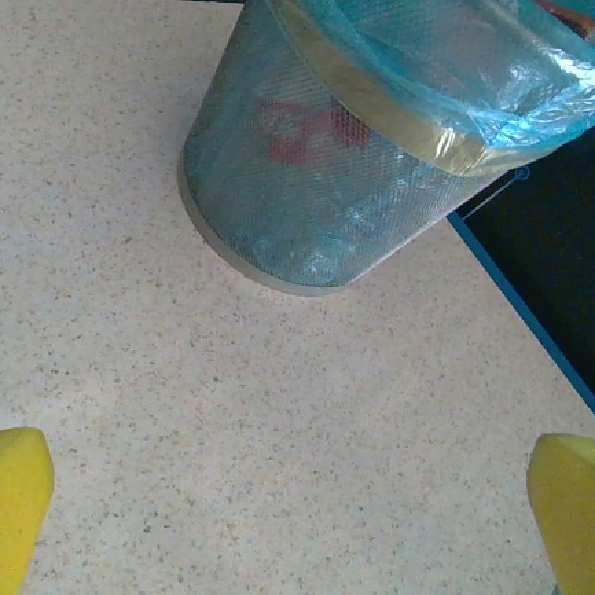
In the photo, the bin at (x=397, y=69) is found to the right of the gripper.
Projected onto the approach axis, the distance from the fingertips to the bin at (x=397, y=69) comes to 23 cm.
